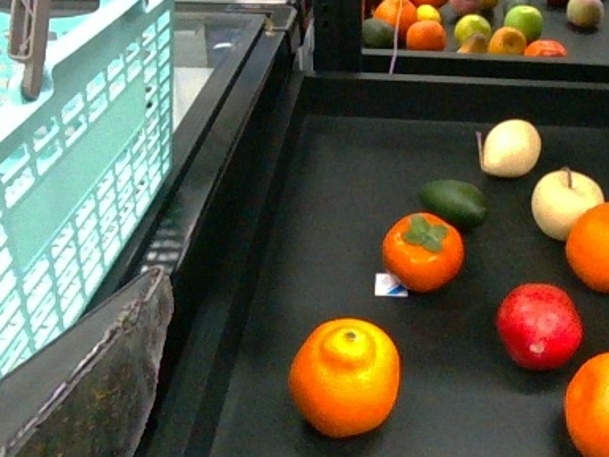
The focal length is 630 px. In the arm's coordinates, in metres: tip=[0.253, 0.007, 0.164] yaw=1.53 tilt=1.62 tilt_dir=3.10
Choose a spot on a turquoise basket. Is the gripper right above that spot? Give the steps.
Turquoise basket: at (3, 139)
Where the gripper would land: below the image
Gap right in the image ≈ -0.167 m
Gap up in the image ≈ 0.172 m
Image right, in the arm's axes = (cos(yaw), sin(yaw)) = (cos(1.53), sin(1.53)) = (0.041, 0.999)
Image up, in the arm's axes = (-sin(yaw), cos(yaw)) = (-0.999, 0.041)
Move = gap right * image right + gap up * image up = -0.167 * (0.041, 0.999) + 0.172 * (-0.999, 0.041) = (-0.179, -0.160) m
Goal = tip + move = (0.253, 0.007) + (-0.179, -0.160) = (0.074, -0.153) m
Length of the move = sqrt((-0.179)^2 + (-0.160)^2) = 0.240 m
Lined up (within 0.02 m)? 0.240 >= 0.02, so no
